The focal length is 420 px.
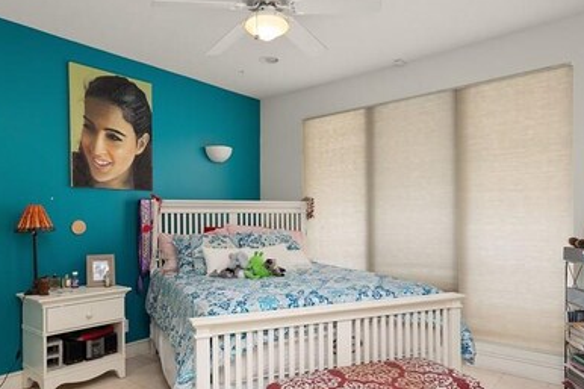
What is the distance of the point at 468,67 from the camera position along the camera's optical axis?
3.67 m

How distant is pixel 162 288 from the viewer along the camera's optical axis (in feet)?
10.9

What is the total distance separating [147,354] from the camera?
3.76m

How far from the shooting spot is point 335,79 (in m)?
4.53

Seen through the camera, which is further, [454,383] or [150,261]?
[150,261]

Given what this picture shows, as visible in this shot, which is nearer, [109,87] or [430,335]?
[430,335]

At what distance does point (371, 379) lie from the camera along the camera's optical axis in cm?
197

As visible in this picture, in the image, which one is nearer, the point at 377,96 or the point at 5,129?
the point at 5,129

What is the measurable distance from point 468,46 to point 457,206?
134 cm

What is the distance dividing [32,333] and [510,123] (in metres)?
3.97

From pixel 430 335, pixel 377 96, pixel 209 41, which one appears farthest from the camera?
pixel 377 96

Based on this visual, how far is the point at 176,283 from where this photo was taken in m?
3.04

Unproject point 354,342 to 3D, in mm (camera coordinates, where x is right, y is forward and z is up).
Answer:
(349, 2312, -833)

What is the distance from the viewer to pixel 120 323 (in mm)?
3259

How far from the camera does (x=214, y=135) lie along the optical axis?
466 cm

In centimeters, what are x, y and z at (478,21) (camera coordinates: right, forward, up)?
(137, 327, 125)

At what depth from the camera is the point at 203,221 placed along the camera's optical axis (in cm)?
423

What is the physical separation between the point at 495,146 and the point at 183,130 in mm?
2887

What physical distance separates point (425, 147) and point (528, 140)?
0.83 m

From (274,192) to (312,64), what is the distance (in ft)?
5.23

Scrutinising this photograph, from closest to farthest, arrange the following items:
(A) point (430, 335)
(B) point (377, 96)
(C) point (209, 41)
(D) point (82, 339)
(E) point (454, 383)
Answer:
1. (E) point (454, 383)
2. (A) point (430, 335)
3. (D) point (82, 339)
4. (C) point (209, 41)
5. (B) point (377, 96)

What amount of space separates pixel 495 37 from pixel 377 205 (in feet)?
5.60

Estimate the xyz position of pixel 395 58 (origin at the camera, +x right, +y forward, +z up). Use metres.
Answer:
(0.93, 3.94, 1.20)
